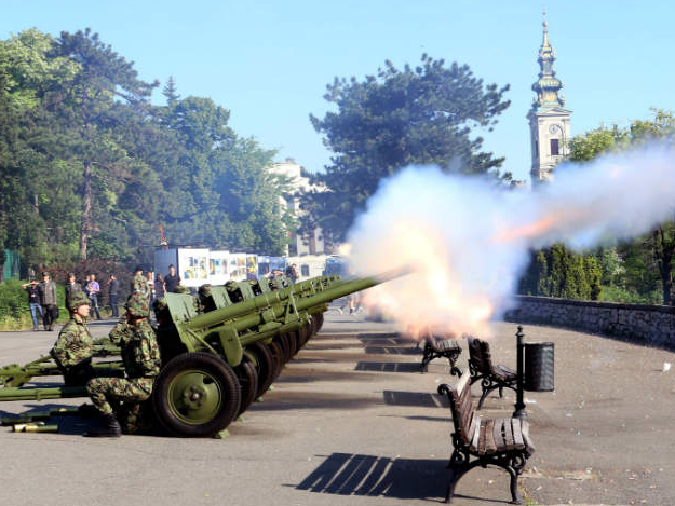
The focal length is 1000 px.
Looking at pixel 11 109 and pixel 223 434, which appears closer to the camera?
pixel 223 434

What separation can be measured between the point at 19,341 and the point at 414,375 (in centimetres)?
1239

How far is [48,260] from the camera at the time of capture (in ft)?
167

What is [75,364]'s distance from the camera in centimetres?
1120

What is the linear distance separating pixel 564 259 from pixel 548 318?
191 inches

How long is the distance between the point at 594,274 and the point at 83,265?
2101 centimetres

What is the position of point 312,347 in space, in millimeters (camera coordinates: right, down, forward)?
(-544, 2076, 21734)

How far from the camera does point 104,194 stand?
75013mm

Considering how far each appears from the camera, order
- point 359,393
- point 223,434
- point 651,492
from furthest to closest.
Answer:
point 359,393, point 223,434, point 651,492

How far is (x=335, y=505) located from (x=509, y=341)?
16.3 metres

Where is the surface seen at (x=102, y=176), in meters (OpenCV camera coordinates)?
(-17.65, -5.75, 74.07)

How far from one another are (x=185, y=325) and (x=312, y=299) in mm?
2102

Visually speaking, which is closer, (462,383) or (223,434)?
(462,383)

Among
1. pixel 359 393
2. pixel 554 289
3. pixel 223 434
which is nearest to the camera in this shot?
pixel 223 434

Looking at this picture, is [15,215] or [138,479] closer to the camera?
[138,479]

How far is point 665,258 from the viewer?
3540 cm

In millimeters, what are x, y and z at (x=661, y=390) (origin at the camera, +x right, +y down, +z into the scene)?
(4456, 1887, 13853)

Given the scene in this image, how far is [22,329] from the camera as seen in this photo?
30.2 m

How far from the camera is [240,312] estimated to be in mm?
11495

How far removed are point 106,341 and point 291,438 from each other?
17.9 ft

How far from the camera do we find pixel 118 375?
1089 cm

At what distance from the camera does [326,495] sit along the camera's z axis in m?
7.52

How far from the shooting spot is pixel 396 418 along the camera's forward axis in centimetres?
1142
